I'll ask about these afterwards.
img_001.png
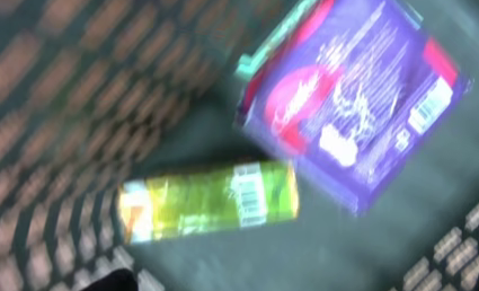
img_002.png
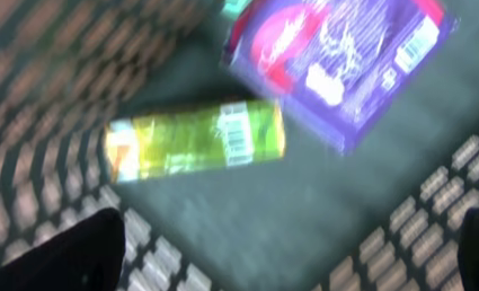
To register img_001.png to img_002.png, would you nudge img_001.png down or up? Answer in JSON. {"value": "up"}
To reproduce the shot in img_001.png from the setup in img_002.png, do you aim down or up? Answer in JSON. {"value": "up"}
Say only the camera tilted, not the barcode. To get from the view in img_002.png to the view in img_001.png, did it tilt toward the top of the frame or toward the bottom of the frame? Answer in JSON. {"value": "toward the top of the frame"}
